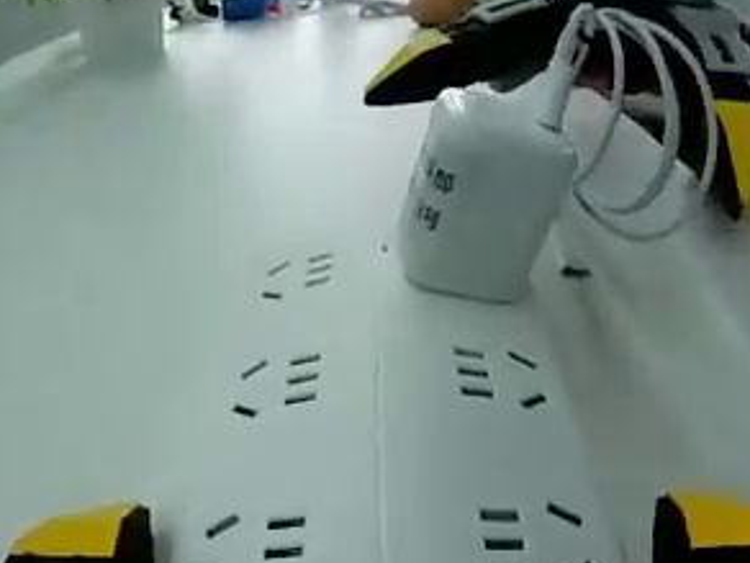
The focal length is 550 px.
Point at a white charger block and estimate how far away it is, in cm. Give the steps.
Location: (489, 183)
Edges: (414, 177), (552, 218)
Size in pixels = sqrt((552 - 414)^2 + (218 - 177)^2) = 144 px
True size: about 3.8 cm
Depth = focal length * true size / size in pixels = 550 * 3.8 / 144 = 14.5 cm
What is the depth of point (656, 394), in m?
0.157
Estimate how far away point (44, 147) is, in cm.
38.0
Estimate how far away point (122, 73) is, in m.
0.604
